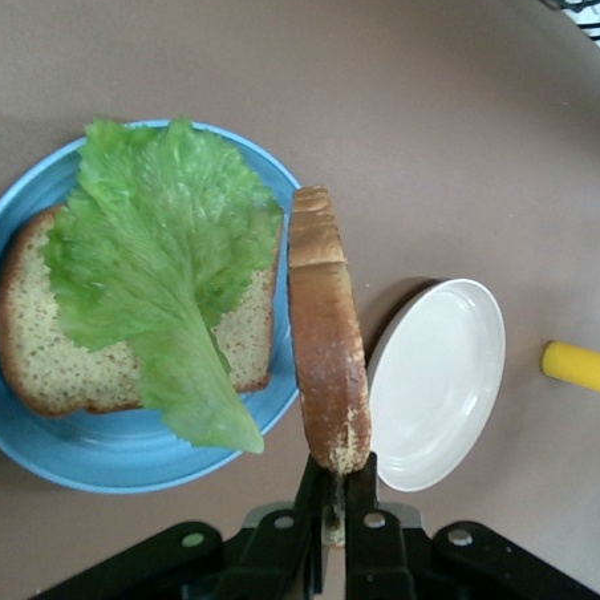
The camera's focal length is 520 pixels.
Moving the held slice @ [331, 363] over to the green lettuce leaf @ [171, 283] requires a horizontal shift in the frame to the left.
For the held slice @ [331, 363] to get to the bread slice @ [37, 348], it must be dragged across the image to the left.
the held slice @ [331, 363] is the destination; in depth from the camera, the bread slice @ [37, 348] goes closer
